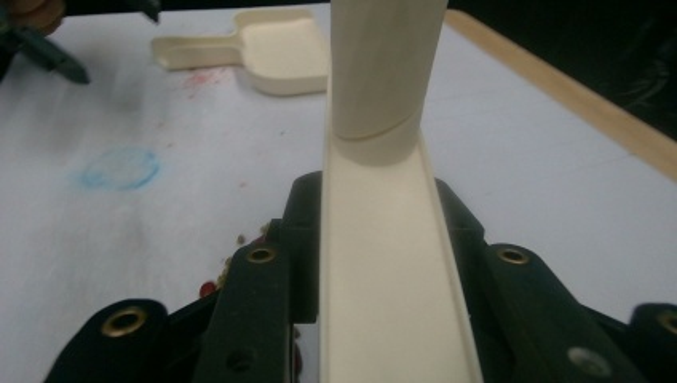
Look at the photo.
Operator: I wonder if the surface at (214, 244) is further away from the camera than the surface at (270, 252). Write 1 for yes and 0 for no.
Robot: 1
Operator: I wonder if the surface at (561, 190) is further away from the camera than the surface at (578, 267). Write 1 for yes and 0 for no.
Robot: 1
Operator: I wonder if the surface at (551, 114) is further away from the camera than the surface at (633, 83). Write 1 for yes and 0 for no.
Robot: 0
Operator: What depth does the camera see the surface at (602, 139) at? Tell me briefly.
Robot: Maybe 11.9 inches.
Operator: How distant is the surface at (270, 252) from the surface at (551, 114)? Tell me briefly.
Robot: Looks like 13.5 inches.
